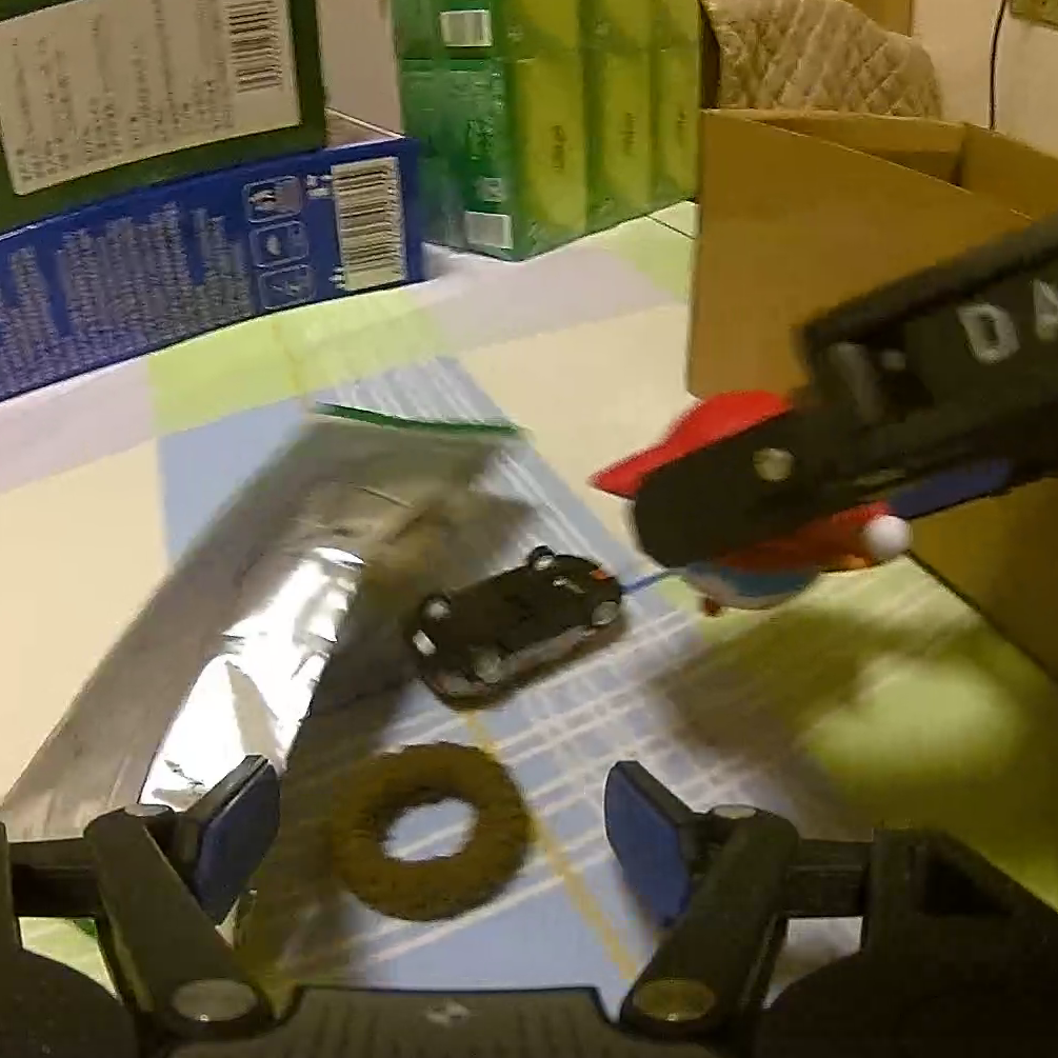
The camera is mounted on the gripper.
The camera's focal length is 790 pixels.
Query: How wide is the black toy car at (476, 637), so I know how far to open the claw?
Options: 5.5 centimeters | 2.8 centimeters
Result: 2.8 centimeters
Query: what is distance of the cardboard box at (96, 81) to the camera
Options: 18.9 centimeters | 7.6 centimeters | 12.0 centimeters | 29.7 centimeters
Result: 29.7 centimeters
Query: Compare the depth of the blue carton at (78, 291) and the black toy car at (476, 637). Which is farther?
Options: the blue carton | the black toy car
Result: the blue carton
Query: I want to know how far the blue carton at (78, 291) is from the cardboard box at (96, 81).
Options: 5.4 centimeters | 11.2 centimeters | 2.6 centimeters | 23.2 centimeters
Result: 11.2 centimeters
